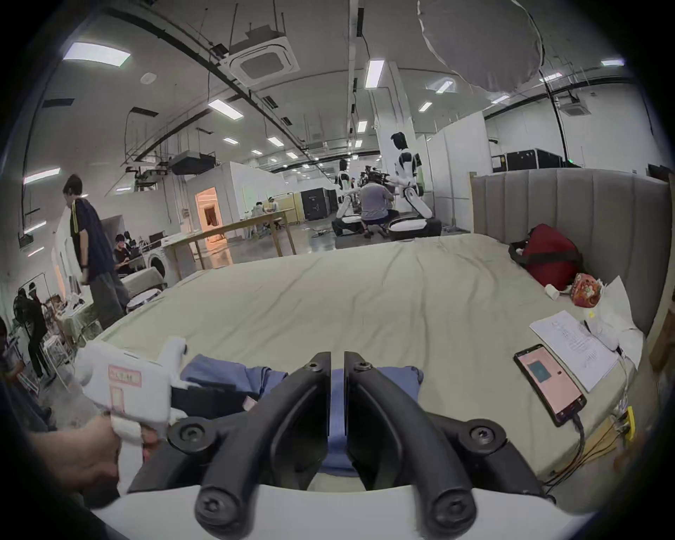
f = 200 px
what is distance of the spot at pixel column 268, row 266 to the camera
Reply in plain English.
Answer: Close to 107.4cm.
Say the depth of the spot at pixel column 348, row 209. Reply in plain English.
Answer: Roughly 388.2cm.
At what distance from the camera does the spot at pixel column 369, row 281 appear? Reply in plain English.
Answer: That's 66.0cm.
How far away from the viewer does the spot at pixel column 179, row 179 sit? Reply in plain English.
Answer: The spot at pixel column 179, row 179 sits about 559.0cm away.
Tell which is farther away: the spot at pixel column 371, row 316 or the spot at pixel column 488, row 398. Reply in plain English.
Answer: That would be the spot at pixel column 371, row 316.
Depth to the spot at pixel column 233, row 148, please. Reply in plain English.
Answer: 689.3cm from the camera.
